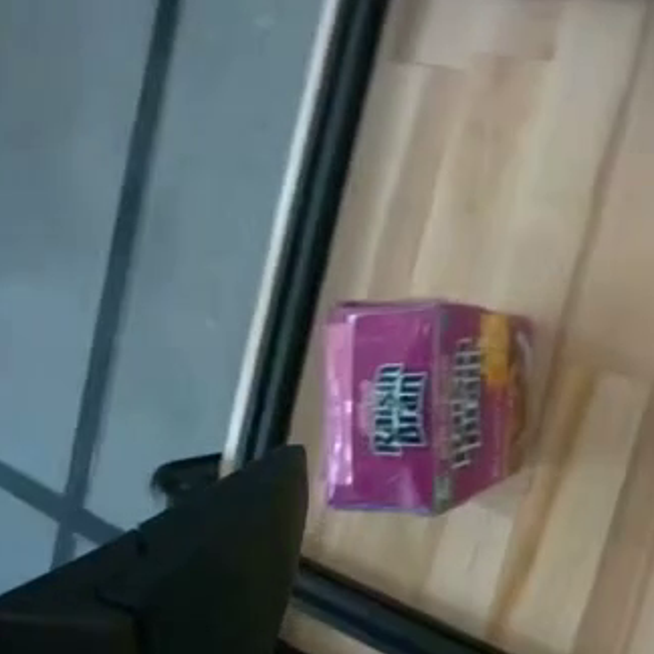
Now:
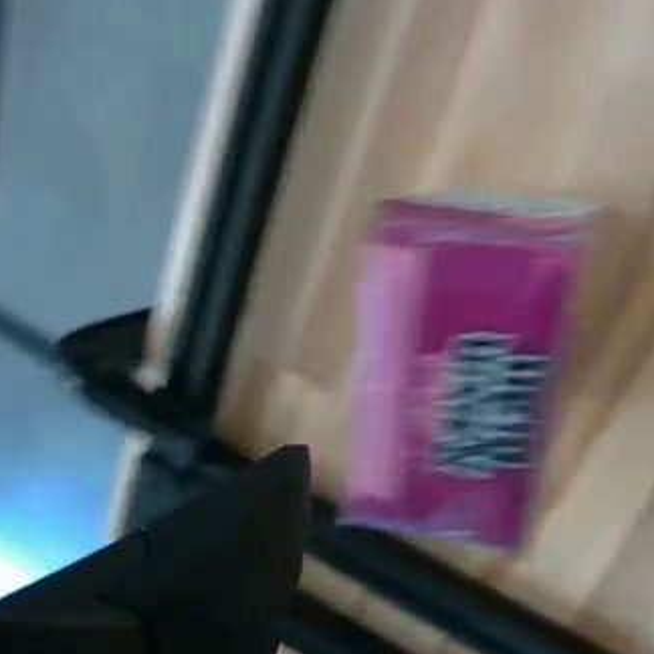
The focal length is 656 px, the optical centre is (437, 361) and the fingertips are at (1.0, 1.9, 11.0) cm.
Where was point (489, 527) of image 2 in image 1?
[412, 496]
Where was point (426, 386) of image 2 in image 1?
[363, 401]
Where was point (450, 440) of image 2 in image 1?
[380, 433]
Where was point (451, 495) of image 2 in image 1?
[385, 474]
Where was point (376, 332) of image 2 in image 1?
[331, 375]
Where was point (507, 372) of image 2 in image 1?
[404, 383]
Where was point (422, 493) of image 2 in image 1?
[365, 475]
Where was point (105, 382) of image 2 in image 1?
[187, 492]
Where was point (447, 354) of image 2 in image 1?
[373, 379]
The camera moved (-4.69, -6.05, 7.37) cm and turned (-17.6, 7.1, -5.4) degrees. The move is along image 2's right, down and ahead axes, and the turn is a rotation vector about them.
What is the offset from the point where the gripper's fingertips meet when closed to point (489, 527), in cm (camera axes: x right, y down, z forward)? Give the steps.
Match in image 1: (412, 496)
Lens distortion: small
With the camera's turn undone = (412, 496) rotated by (17.6, -7.1, 5.4) degrees = (327, 286)
Parallax in y = 286 - 527 = -241 px
Pixels from centre = 286 - 361 = -75 px
Depth = (focal length * move down - pixels from centre * move ahead) / parallax = (656 * (-6.05) - (-75) * 7.37) / (-241) = (-3968.8 - (-552.75)) / (-241) = -3416.05 / (-241) = 14.2 cm
Right of the camera = (x - centre x) * depth / focal length = (489 - 437) * 14.2 / 656 = 1.1 cm
Down from the camera = (y - centre y) * depth / focal length = (527 - 361) * 14.2 / 656 = 3.6 cm
From the fingertips = (right, down, depth) - fingertips = (1.1, 3.6, 14.2) - (1.0, 1.9, 11.0) = (0.1, 1.7, 3.2) cm
Between the fingers? no
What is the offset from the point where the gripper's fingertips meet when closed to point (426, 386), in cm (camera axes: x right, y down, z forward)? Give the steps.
Match in image 1: (363, 401)
Lens distortion: small
With the camera's turn undone = (363, 401) rotated by (17.6, -7.1, 5.4) degrees = (281, 183)
Parallax in y = 183 - 386 = -203 px
Pixels from centre = 183 - 361 = -178 px
Depth = (focal length * move down - pixels from centre * move ahead) / parallax = (656 * (-6.05) - (-178) * 7.37) / (-203) = (-3968.8 - (-1311.86)) / (-203) = -2656.94 / (-203) = 13.1 cm
Right of the camera = (x - centre x) * depth / focal length = (426 - 437) * 13.1 / 656 = -0.2 cm
Down from the camera = (y - centre y) * depth / focal length = (386 - 361) * 13.1 / 656 = 0.5 cm
From the fingertips = (right, down, depth) - fingertips = (-0.2, 0.5, 13.1) - (1.0, 1.9, 11.0) = (-1.2, -1.4, 2.1) cm
Between the fingers? no
